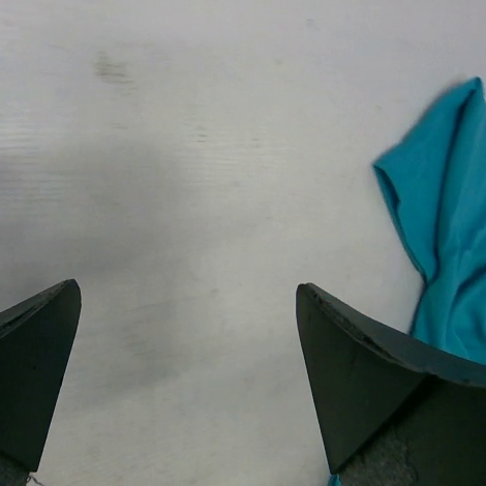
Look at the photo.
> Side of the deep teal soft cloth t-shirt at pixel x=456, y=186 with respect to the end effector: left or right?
It's right for the deep teal soft cloth t-shirt at pixel x=456, y=186.
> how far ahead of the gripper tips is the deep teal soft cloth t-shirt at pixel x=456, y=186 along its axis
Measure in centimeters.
17.3 centimeters from the fingertips.
